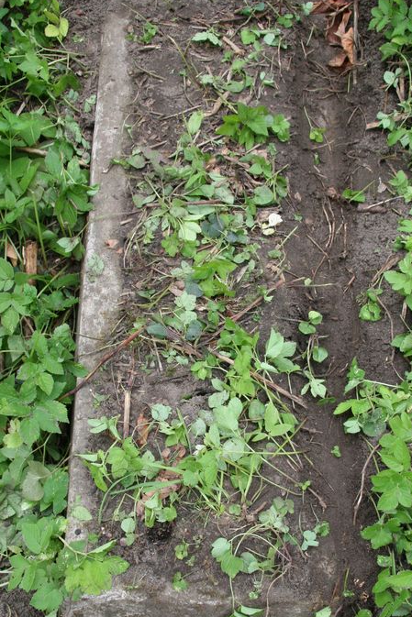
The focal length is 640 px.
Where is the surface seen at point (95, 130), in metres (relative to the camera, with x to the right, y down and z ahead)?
(-0.48, -0.78, 2.87)

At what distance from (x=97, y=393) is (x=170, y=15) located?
1807 mm

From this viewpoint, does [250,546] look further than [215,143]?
No

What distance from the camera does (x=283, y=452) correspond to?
7.71 ft

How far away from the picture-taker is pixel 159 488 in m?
2.26

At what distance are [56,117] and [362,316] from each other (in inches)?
65.2

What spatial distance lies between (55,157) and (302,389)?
1385mm

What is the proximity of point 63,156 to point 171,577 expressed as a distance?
5.91 feet

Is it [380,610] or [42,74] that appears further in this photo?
[42,74]

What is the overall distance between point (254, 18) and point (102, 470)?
2.15 metres

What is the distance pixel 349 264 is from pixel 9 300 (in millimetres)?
1394

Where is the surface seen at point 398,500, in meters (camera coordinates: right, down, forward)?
(0.66, 0.66, 2.14)

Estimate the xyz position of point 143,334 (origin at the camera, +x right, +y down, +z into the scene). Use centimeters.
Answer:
(-25, 10, 254)

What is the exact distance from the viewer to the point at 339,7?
3098 mm

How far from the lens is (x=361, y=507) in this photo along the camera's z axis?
7.75 ft

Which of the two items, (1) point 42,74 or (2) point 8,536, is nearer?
(2) point 8,536

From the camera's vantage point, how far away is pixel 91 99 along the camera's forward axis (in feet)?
9.80

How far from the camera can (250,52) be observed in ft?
9.68

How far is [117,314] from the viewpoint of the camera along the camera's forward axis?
2581 millimetres

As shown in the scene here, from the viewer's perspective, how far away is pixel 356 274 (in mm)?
2691

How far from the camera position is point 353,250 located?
8.96 ft
